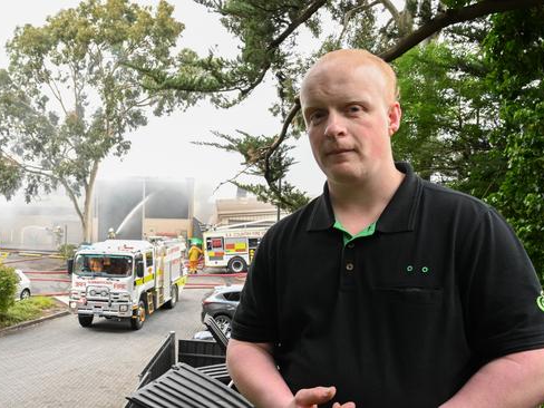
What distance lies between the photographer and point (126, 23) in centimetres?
2896

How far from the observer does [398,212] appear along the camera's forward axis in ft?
4.18

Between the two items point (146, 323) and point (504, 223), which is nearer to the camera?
point (504, 223)

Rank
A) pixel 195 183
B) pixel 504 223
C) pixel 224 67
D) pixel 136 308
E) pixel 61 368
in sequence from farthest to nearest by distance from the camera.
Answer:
pixel 195 183, pixel 136 308, pixel 61 368, pixel 224 67, pixel 504 223

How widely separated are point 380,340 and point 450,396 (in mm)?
166

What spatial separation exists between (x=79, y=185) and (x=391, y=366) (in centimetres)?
3093

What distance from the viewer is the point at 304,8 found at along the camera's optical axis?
6303 millimetres

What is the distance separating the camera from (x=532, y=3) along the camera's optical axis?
488 cm

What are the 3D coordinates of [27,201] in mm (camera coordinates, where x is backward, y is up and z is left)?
(-30798, 143, 12597)

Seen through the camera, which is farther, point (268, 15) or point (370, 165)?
point (268, 15)

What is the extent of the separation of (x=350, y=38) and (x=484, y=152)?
8.35ft

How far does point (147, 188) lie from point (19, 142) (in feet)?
36.8

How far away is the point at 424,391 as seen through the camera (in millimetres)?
1181

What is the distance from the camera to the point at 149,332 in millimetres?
14420

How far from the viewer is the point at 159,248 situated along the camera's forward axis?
16.8 meters

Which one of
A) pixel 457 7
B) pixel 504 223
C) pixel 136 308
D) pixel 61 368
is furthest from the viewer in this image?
pixel 136 308

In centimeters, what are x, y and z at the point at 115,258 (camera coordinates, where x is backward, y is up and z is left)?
(-1401, -126, 364)

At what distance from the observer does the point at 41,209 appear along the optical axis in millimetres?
41406

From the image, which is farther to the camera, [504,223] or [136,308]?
[136,308]

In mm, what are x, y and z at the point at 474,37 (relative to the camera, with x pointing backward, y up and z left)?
(-9885, 2664, -3229)

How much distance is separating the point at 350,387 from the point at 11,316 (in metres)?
15.6

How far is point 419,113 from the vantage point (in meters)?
9.33

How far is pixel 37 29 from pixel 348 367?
3037cm
